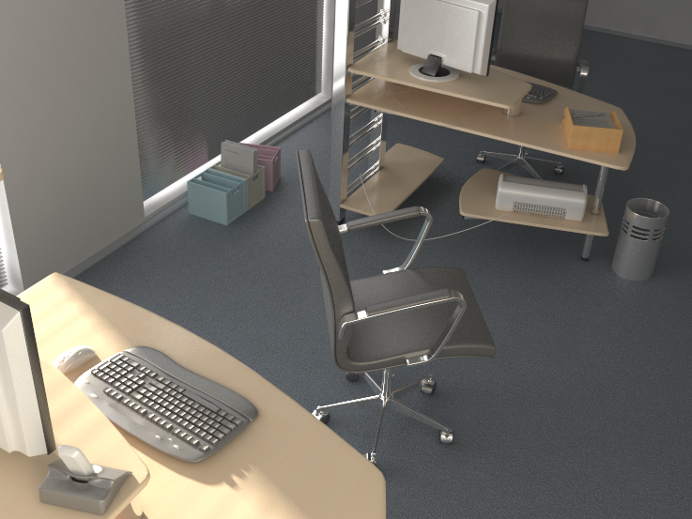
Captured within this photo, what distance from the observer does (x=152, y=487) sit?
199 centimetres

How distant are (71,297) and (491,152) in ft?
10.4

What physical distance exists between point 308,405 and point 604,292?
165cm

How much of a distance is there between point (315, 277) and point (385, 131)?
1079 mm

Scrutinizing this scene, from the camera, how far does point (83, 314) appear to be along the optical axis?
2532 millimetres

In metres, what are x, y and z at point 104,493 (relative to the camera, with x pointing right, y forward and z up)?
(-0.48, 1.72, -0.47)

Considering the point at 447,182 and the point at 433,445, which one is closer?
the point at 433,445

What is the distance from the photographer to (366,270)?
162 inches

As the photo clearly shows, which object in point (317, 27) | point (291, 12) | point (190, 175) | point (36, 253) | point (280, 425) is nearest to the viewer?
point (280, 425)

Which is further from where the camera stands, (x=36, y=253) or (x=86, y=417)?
(x=36, y=253)

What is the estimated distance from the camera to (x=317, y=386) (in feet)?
11.1

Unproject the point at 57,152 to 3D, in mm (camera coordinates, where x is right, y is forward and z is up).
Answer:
(-1249, 3680, 466)

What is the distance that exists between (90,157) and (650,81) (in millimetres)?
4703

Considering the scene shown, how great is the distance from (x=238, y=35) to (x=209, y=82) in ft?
1.12

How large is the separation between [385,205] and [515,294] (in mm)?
865

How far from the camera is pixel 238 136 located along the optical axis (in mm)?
5069

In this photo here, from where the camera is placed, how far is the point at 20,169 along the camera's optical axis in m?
3.52

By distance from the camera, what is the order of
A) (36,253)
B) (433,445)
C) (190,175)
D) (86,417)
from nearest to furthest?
1. (86,417)
2. (433,445)
3. (36,253)
4. (190,175)

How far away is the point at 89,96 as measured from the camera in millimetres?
3749

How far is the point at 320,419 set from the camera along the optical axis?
125 inches

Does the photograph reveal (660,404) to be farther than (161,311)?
No

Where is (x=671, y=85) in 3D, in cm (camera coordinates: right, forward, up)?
(265, 658, 141)

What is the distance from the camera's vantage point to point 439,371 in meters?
3.50
